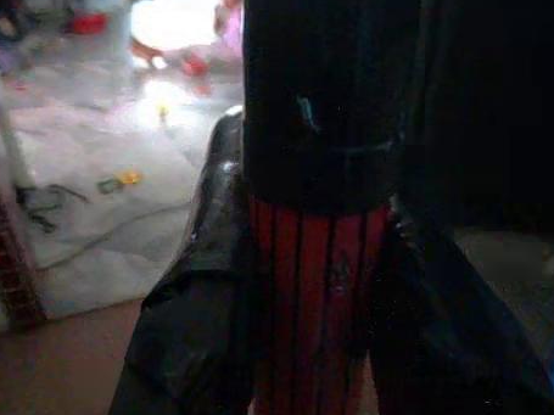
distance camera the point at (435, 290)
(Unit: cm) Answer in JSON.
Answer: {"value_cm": 6.4}
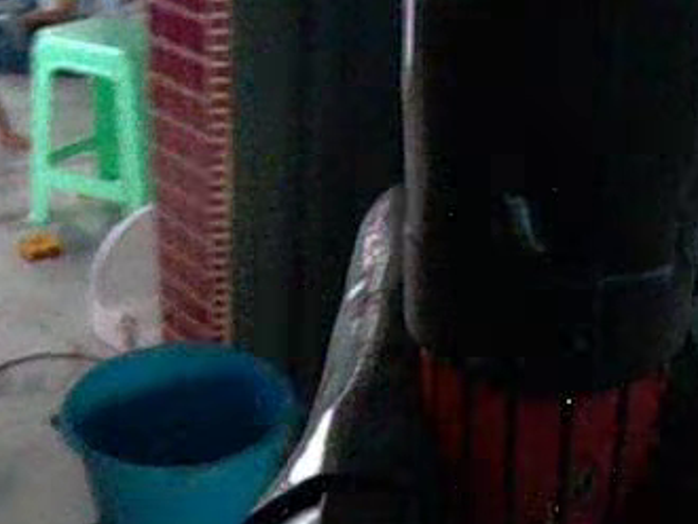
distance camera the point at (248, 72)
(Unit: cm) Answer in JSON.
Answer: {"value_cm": 112.2}
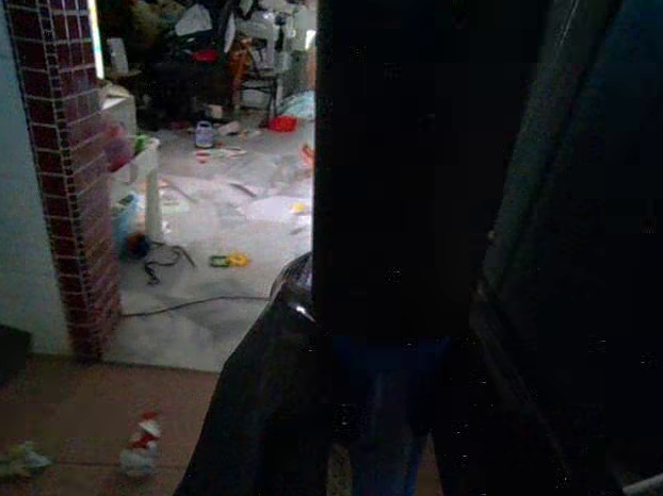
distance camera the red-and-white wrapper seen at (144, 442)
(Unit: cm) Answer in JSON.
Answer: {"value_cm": 96.0}
